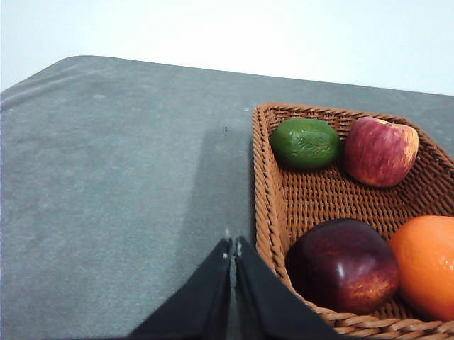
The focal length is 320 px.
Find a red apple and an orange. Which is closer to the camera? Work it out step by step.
Red apple: at (380, 151), depth: about 32.1 cm
Orange: at (421, 244), depth: about 21.3 cm
Compare the depths: 21.3 < 32.1
Closer: orange
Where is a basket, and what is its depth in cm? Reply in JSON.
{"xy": [295, 200], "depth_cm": 32.4}
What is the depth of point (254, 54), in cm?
70.3
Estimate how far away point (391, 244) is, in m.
0.232
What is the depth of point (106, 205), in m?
0.306
